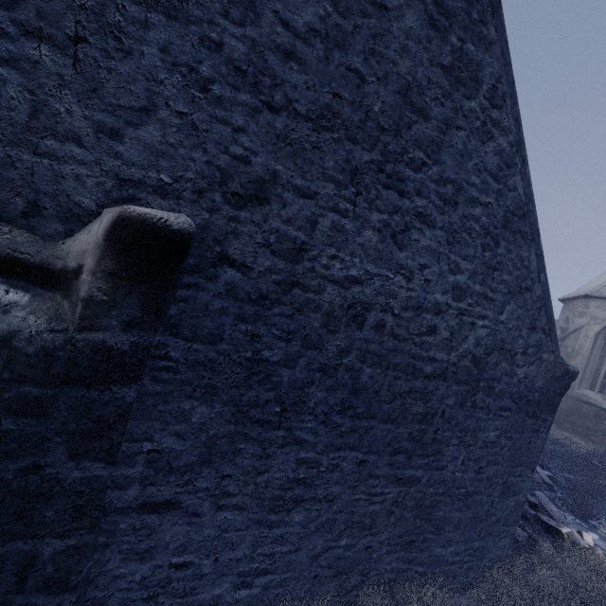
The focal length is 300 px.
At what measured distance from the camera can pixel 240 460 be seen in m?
2.44

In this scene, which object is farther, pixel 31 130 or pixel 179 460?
pixel 179 460

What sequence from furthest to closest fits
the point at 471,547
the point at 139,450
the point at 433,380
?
the point at 471,547 > the point at 433,380 > the point at 139,450

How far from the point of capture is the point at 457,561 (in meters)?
3.83

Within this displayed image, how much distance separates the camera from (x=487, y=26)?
2.68 m

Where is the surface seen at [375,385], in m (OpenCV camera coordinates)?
(0.69, 0.79, 2.88)

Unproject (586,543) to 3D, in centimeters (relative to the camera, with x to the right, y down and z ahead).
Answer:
(499, 424, 533)

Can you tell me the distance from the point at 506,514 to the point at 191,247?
207 inches

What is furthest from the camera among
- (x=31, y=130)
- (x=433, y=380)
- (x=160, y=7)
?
(x=433, y=380)

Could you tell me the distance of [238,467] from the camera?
2438 mm

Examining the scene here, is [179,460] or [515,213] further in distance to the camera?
[515,213]

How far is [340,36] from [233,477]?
3.43 m

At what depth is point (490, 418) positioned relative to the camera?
12.2 ft

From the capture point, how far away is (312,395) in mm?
2609

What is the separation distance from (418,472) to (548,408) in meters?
2.33

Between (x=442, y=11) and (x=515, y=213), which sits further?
(x=515, y=213)

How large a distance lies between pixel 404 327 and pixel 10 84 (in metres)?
3.10

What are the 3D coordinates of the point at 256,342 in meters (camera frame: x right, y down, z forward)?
(-0.36, 0.30, 2.32)

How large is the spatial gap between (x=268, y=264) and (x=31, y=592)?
2.42m

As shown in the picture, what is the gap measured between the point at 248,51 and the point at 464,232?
2385 millimetres

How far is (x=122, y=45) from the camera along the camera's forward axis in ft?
5.54

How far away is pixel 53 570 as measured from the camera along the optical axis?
5.87 feet

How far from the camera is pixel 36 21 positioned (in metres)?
1.54
